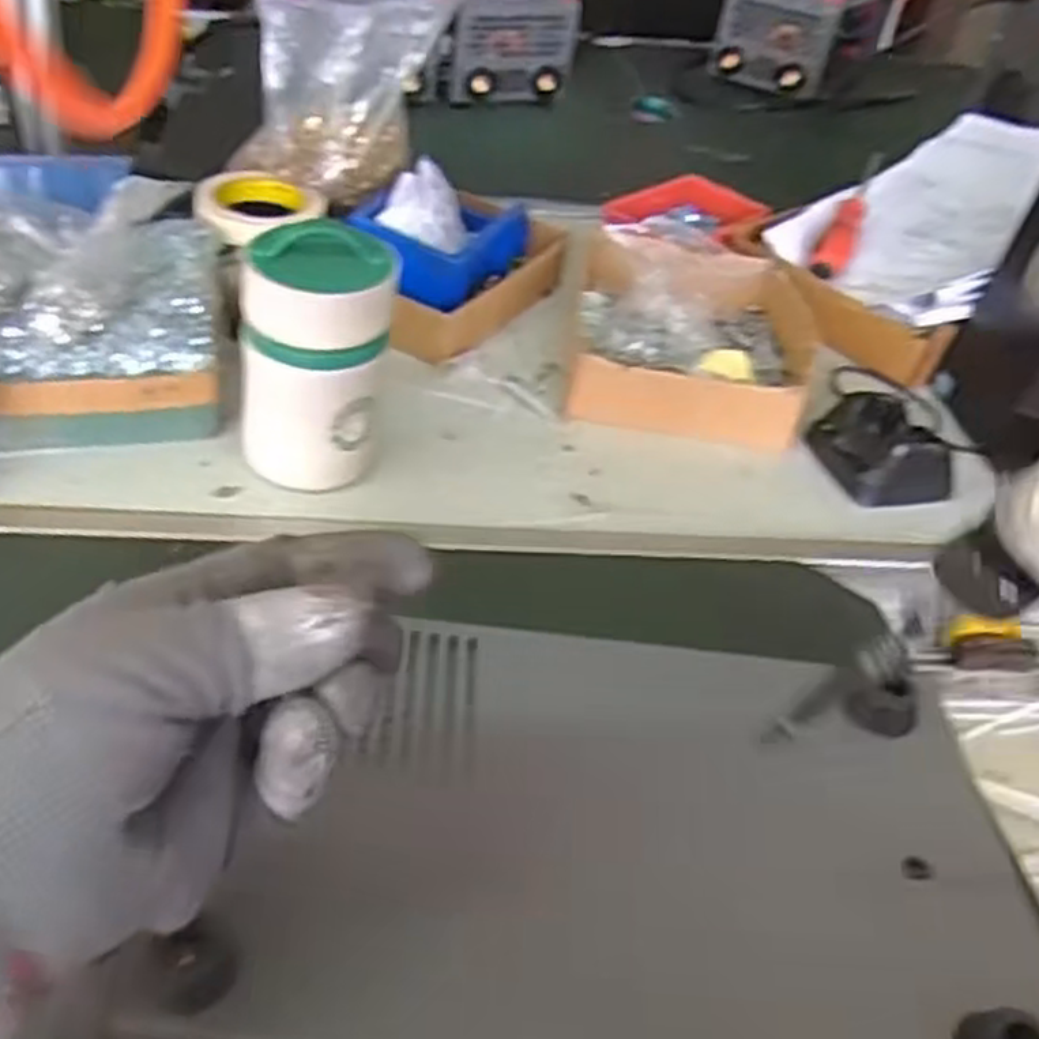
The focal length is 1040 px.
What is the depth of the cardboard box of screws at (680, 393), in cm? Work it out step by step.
Edge pixels: (572, 322), (815, 369)
Actual span ≈ 20.1 cm
Span in pixels = √((815 - 572)² + (369 - 322)²) = 248 px
Depth = focal length × actual span / span in pixels = 1040 × 20.1 / 248 = 84.3 cm
